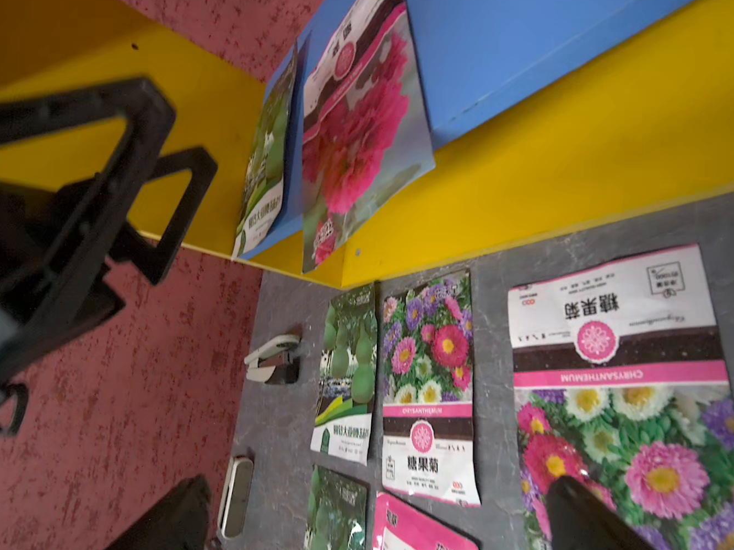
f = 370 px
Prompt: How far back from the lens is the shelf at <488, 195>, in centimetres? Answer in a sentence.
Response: From the viewpoint of this photo, the shelf at <488, 195> is 30.9cm away.

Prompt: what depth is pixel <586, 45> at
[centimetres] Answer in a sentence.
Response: The camera is separated from pixel <586, 45> by 12.1cm.

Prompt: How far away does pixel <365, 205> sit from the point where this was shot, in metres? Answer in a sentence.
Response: Pixel <365, 205> lies at roughly 0.192m from the camera.

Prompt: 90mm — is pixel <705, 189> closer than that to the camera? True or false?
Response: False

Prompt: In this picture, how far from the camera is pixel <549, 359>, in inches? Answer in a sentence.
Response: In this image, the depth of pixel <549, 359> is roughly 9.6in.

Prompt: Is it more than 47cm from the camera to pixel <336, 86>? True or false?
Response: False

